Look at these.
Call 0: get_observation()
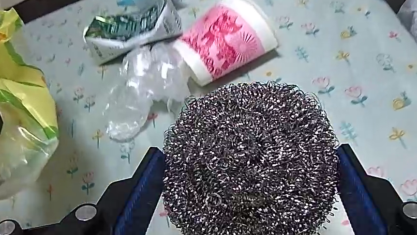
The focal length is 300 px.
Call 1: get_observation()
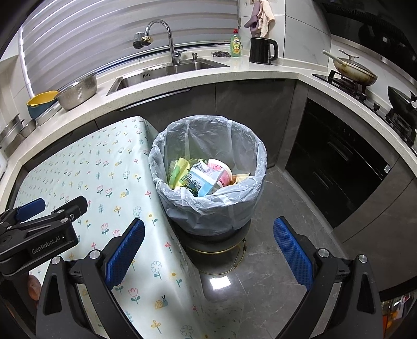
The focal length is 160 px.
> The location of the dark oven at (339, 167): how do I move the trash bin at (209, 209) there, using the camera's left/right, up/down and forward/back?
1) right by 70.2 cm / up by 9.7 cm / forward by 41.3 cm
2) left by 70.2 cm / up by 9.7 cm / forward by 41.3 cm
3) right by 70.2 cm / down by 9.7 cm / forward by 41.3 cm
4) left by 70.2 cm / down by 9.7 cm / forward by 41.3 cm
1
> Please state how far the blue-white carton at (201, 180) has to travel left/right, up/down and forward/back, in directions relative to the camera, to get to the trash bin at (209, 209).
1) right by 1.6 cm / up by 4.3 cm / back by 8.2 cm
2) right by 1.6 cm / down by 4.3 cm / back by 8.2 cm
2
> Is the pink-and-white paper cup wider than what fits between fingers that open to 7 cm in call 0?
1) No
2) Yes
2
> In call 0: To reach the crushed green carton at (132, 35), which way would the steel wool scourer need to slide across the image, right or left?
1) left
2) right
1
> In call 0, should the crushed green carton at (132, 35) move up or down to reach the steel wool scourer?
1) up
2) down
2
